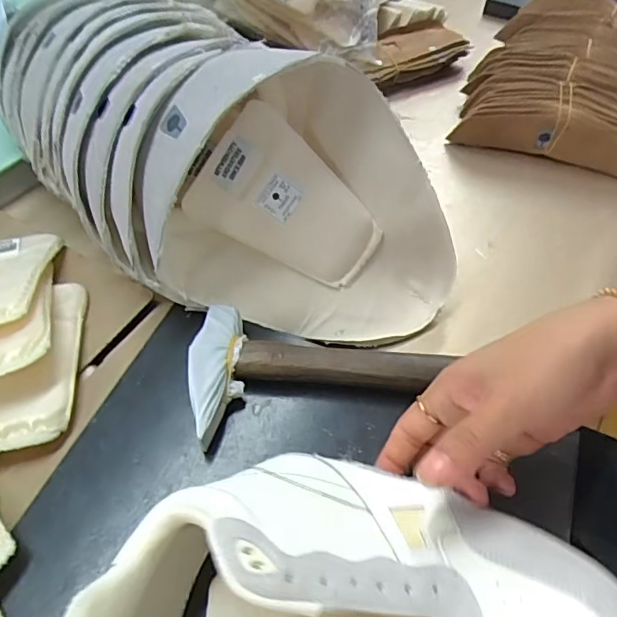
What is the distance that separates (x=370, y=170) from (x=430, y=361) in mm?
147

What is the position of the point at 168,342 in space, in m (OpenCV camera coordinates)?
(-0.100, 0.024, 0.383)

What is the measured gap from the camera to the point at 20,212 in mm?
498

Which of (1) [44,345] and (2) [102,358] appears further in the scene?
(2) [102,358]

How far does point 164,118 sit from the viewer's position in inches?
13.31

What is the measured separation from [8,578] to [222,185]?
0.872 ft

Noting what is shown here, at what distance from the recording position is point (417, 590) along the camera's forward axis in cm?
23.2

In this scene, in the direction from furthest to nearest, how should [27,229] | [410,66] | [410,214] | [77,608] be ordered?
1. [410,66]
2. [27,229]
3. [410,214]
4. [77,608]

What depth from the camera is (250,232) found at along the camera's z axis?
387 millimetres

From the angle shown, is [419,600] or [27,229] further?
[27,229]

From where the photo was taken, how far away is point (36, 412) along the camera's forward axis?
0.361 m

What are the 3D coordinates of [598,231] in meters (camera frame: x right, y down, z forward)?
(0.278, -0.073, 0.495)

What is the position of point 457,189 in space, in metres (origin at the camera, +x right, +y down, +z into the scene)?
(0.150, -0.119, 0.525)

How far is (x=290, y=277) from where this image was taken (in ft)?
1.332

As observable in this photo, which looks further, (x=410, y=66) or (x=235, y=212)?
(x=410, y=66)

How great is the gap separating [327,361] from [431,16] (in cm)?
51.3

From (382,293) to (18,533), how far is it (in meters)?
0.289

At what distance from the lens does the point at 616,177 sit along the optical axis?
53.7cm

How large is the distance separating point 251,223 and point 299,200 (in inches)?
1.52

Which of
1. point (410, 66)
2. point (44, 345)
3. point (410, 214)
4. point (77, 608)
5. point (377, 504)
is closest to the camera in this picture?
point (77, 608)

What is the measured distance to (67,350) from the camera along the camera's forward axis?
393mm

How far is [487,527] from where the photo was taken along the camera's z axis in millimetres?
264

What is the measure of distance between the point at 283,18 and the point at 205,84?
0.318 metres
